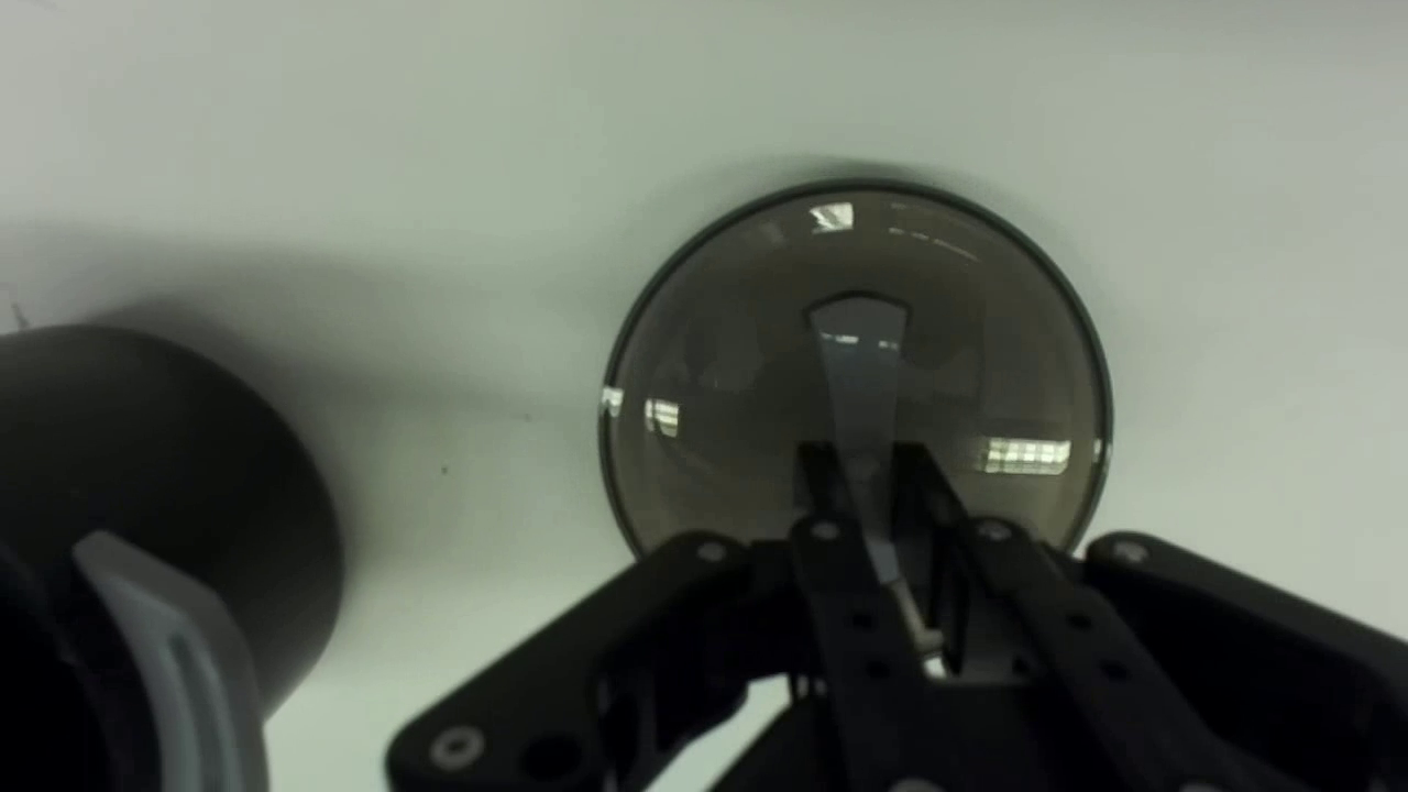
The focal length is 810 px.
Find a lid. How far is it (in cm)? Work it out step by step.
Location: (862, 322)
Edge pixels: (610, 367), (1104, 364)
Size in the image = √((1104 - 610)² + (367 - 364)²) = 494 px
Actual size ≈ 11.2 cm
Distance = focal length · actual size / size in the image = 810 · 11.2 / 494 = 18.4 cm
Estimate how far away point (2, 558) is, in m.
0.121
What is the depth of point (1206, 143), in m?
0.175
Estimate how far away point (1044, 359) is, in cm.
18.0
